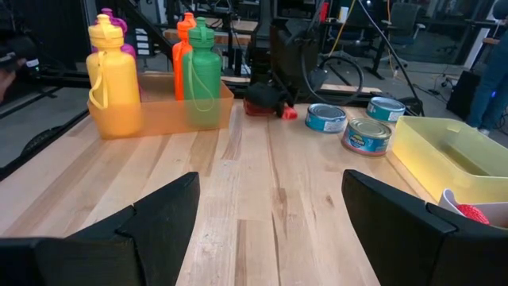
By how much should the gripper move forward to bring its tips level with the short round tin can at pixel <366, 138>? Measure in metres. -> ~0.338 metres.
Give the lateral move that would center the gripper on the short round tin can at pixel <366, 138>. Measure in metres. -> Right 0.192 metres.
Quick one: gripper-relative move to the lid at pixel <202, 35>, all three components? Measure in metres. -> Left 0.101 metres, up 0.071 metres, forward 0.392 metres.
